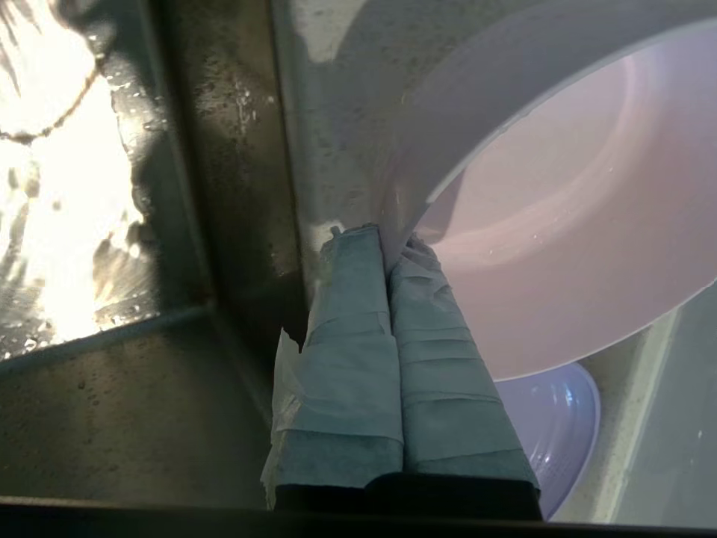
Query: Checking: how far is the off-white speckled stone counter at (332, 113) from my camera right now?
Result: about 172 millimetres
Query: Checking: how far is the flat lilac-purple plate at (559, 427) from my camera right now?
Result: about 303 millimetres
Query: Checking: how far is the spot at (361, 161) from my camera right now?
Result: about 184 millimetres
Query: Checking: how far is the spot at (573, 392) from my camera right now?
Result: about 290 millimetres
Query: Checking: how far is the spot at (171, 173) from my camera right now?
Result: about 359 millimetres
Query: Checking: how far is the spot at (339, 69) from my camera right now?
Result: about 167 millimetres
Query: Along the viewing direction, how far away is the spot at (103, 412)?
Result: about 331 millimetres
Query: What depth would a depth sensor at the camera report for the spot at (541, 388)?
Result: about 296 millimetres
